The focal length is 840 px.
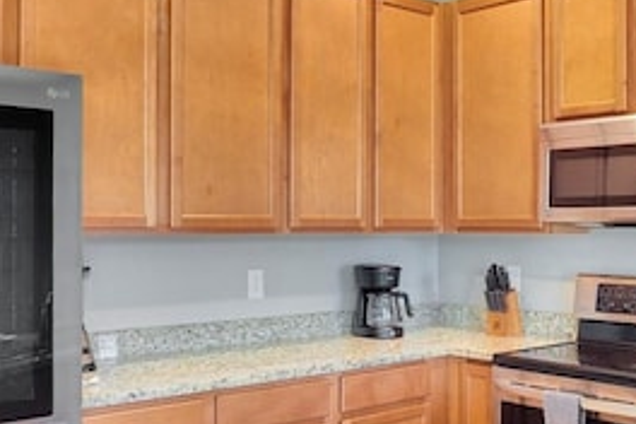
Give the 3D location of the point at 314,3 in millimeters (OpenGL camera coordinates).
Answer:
(-13, 834, -3377)

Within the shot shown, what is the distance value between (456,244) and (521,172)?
2.41 ft

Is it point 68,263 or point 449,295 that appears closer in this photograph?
point 68,263

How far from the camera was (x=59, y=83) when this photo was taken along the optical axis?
7.59 ft

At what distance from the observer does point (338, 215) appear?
3.42m

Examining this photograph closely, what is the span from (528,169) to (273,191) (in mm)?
1071

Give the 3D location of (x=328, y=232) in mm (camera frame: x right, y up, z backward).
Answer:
(46, -84, -3403)

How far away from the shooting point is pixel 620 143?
310cm

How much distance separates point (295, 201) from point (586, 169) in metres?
1.13

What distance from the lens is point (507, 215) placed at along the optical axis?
353 cm

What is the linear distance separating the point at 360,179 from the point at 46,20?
141cm

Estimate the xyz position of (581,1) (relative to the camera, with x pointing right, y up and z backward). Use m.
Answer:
(1.04, 0.82, -3.29)

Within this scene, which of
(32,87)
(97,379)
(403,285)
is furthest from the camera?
(403,285)

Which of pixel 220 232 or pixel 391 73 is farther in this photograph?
pixel 391 73

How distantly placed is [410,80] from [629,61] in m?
0.95

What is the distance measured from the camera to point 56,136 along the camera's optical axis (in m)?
2.30

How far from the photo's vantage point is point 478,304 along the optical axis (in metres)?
4.01

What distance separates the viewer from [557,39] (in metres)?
3.36

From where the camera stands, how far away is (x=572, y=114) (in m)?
3.31

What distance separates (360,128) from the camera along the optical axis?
3.50 meters

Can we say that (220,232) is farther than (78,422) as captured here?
Yes

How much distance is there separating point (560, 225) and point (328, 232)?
94 cm

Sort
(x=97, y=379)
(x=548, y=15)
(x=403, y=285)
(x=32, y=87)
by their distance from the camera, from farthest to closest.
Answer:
(x=403, y=285) > (x=548, y=15) > (x=97, y=379) > (x=32, y=87)
